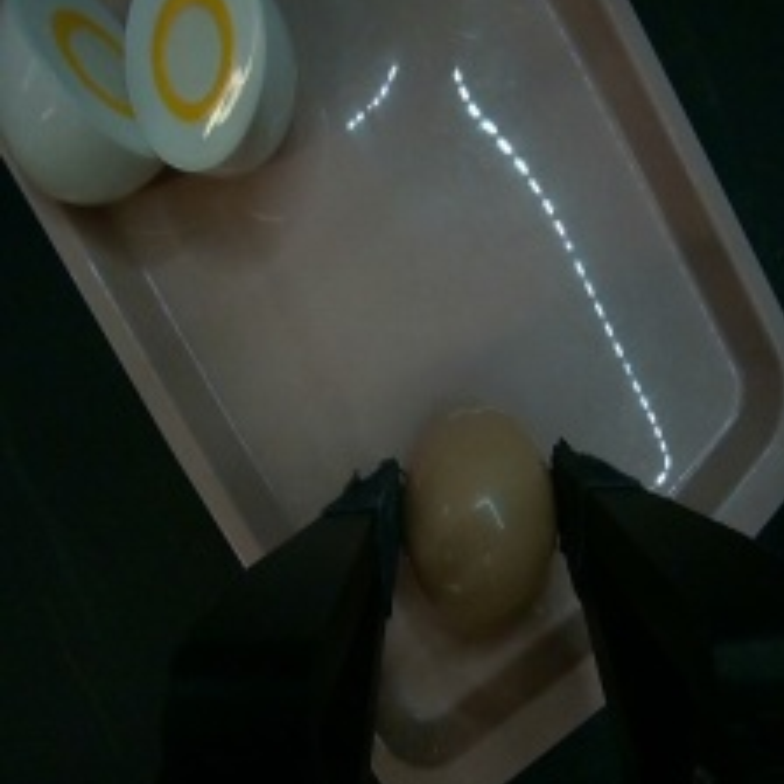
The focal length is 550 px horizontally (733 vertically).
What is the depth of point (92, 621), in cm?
15.8
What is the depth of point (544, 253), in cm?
16.1
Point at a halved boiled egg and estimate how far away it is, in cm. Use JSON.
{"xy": [134, 68], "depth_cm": 12.8}
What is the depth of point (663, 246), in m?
0.16
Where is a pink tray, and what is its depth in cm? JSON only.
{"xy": [666, 285], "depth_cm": 16.2}
